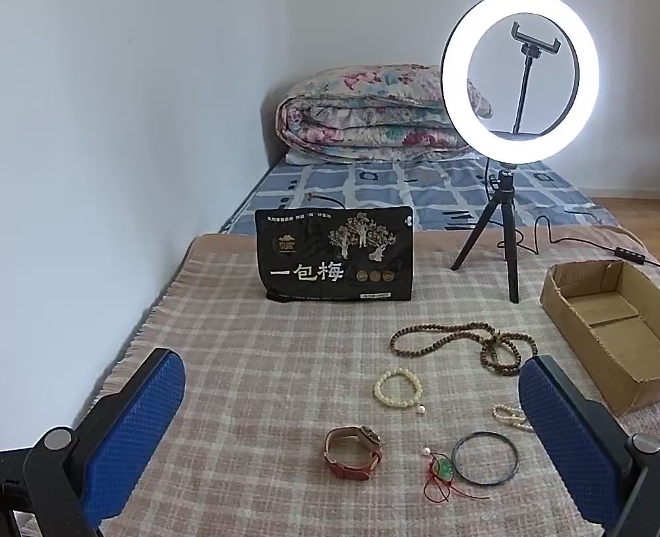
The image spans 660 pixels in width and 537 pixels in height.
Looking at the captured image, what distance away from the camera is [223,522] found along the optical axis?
12.71 inches

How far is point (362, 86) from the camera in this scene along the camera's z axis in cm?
123.8

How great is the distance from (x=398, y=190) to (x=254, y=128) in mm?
507

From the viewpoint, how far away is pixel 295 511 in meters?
0.334

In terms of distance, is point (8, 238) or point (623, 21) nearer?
point (8, 238)

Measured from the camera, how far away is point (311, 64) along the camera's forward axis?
5.358ft

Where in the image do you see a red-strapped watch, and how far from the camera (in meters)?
(352, 452), 0.394 meters

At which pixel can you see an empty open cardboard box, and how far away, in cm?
(624, 334), 47.4 cm

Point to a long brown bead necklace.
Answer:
[448,334]

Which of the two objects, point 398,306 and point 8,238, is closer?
point 8,238

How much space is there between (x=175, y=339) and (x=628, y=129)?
224.0cm

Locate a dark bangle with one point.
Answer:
(485,456)

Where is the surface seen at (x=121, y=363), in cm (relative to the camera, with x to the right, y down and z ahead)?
(-29.7, 13.8, 50.9)

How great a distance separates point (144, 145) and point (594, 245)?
890 mm

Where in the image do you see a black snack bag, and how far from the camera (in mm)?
(335, 253), 610 mm

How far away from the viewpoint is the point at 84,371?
0.460 metres

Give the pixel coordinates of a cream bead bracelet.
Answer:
[397, 388]

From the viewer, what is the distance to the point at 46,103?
1.173 ft

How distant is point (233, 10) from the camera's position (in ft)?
3.010

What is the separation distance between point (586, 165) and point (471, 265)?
159.7 cm

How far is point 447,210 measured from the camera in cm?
97.3

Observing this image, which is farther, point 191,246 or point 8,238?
point 191,246

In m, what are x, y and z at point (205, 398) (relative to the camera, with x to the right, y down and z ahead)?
(-0.154, 0.161, 0.463)
